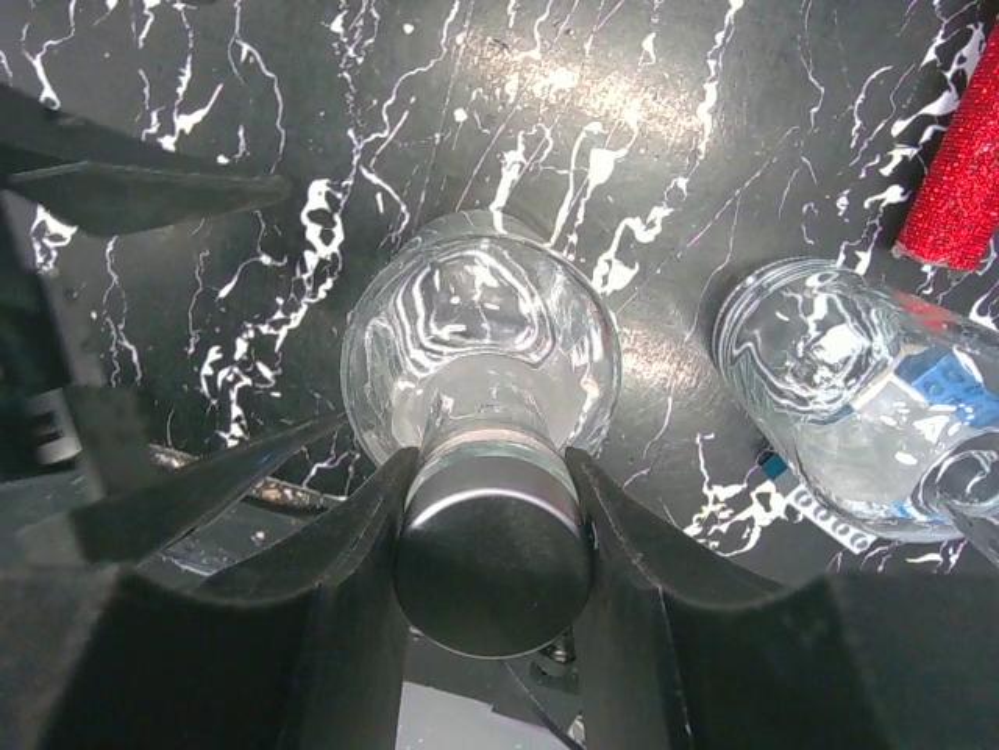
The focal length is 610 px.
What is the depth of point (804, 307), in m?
0.282
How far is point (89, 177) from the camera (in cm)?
18.4
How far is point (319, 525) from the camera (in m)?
0.095
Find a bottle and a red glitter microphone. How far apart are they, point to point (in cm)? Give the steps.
Bottle: pixel (479, 360), depth ≈ 16.5 cm
Red glitter microphone: pixel (952, 222), depth ≈ 30.0 cm
Difference in the image plane ≈ 24.1 cm
Depth difference = 30.0 − 16.5 = 13.5 cm
Distance = √(difference in the image plane² + depth difference²) = √(24.1² + 13.5²) = 27.6 cm
